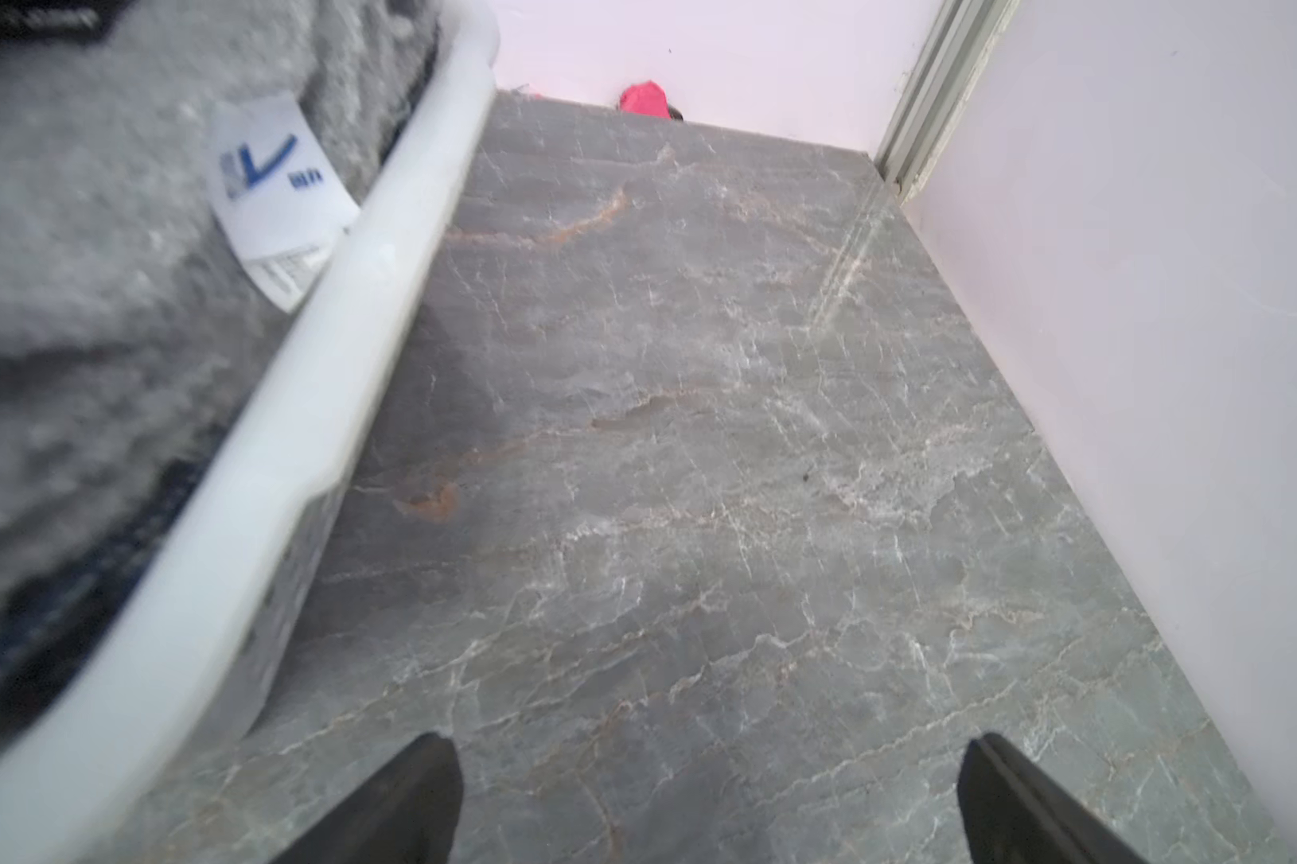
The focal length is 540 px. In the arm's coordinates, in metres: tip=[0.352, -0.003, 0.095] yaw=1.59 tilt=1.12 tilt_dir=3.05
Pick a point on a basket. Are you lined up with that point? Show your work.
Basket: at (350, 332)
Where the gripper would land if lowered straight down: (640, 826)
Gap right in the image ≈ -0.075 m
Gap up in the image ≈ 0.065 m
Image right, in the arm's axes = (cos(yaw), sin(yaw)) = (cos(1.59), sin(1.59)) = (-0.019, 1.000)
Image up, in the arm's axes = (-sin(yaw), cos(yaw)) = (-1.000, -0.019)
Move = gap right × image right + gap up × image up = -0.075 × (-0.019, 1.000) + 0.065 × (-1.000, -0.019) = (-0.064, -0.076) m
Target = tip + move = (0.352, -0.003) + (-0.064, -0.076) = (0.288, -0.079) m
Length of the move = √((-0.064)² + (-0.076)²) = 0.099 m
Lined up (within 0.02 m)? 0.099 ≥ 0.02, so no
